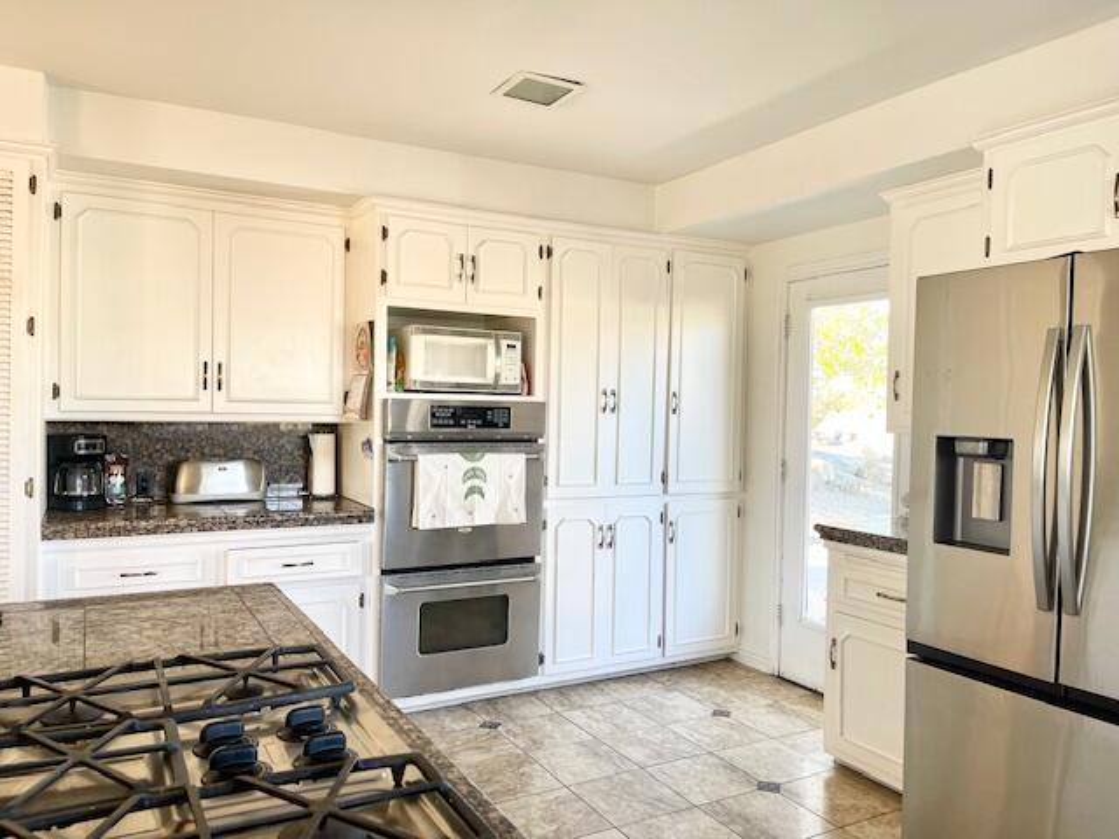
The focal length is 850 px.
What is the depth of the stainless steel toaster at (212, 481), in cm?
359.8
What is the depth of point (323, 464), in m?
3.854
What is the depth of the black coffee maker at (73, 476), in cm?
338.5
